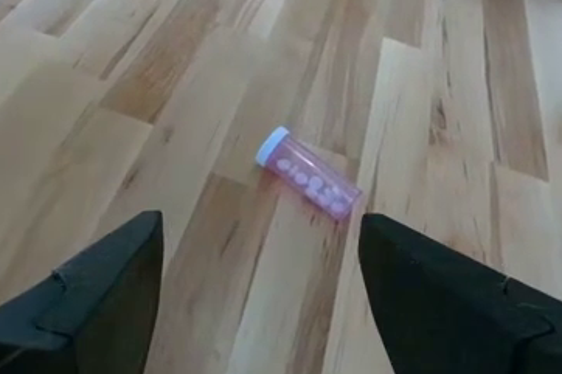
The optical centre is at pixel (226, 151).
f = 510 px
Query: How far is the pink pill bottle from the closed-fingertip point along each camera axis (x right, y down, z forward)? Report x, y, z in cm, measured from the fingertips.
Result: (2.6, -1.6, 19.0)
